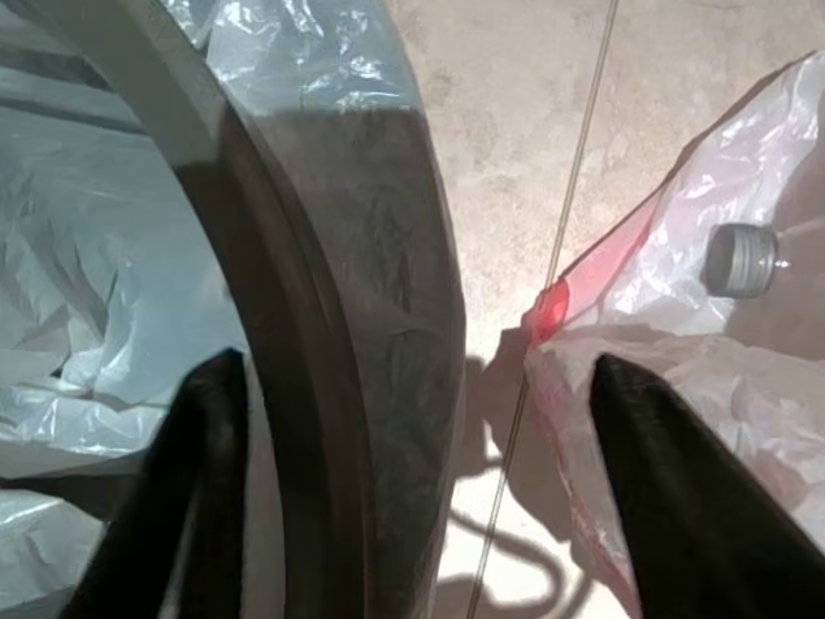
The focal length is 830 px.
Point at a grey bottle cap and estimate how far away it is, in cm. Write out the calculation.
Pixel: (741, 259)
Edges: (740, 223), (740, 297)
Size in the image = 297 − 223 = 74 px
Actual size ≈ 2.9 cm
Distance = focal length × actual size / size in the image = 830 × 2.9 / 74 = 32.5 cm
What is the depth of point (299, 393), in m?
0.097
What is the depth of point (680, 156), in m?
0.349
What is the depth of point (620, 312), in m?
0.331
